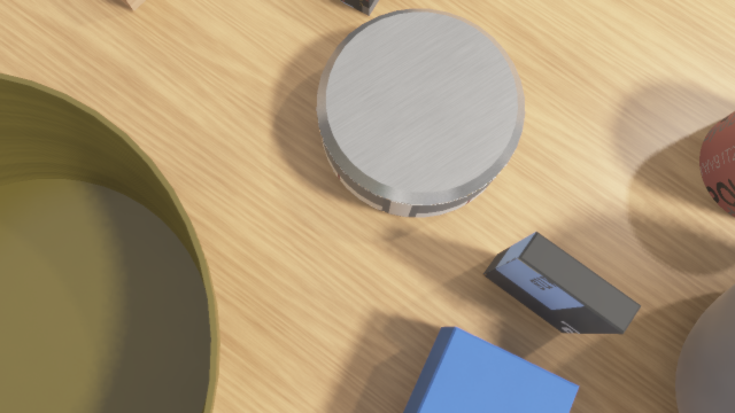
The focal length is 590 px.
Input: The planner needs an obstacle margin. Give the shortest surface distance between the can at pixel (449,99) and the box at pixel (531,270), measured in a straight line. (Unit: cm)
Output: 2.5
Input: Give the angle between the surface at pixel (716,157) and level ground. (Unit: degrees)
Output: 88
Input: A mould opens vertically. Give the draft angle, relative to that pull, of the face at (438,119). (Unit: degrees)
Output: 90
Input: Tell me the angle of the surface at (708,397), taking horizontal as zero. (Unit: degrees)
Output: 82
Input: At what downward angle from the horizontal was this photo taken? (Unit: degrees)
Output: 78
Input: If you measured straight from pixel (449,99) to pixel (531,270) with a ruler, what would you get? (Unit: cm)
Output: 7.8
